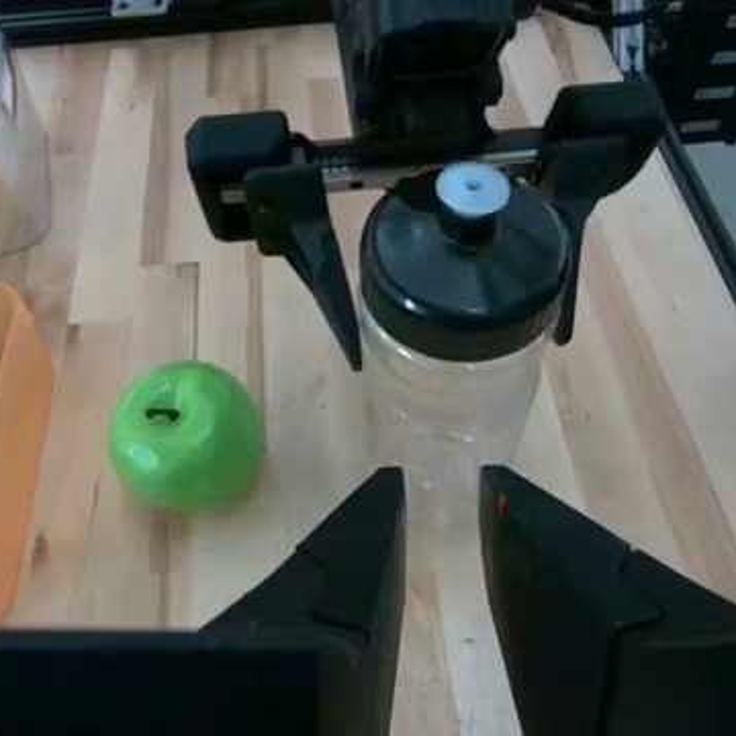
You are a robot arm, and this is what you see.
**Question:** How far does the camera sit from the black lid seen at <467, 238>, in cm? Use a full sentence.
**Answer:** In this image, the depth of the black lid seen at <467, 238> is roughly 20.2 cm.

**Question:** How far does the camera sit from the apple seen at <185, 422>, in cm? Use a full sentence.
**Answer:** In this image, the depth of the apple seen at <185, 422> is roughly 32.9 cm.

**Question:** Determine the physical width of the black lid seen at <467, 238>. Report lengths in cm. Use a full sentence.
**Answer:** The estimated width of the black lid seen at <467, 238> is 6.5 cm.

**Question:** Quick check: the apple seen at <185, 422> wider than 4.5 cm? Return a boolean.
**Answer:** true

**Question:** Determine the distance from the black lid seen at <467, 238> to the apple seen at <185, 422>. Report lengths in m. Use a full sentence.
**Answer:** A straight line from the black lid seen at <467, 238> to the apple seen at <185, 422> would be 0.190 m long.

